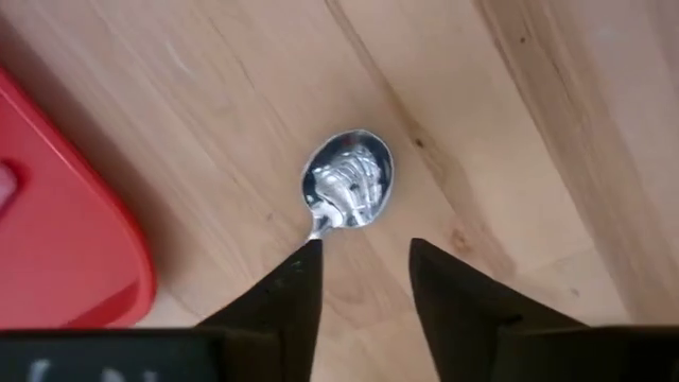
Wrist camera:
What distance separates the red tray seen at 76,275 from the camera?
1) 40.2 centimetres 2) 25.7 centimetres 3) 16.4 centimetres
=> 2
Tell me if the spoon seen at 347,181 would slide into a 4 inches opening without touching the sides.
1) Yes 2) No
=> 1
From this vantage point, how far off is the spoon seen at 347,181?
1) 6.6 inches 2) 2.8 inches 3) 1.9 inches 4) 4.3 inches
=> 1
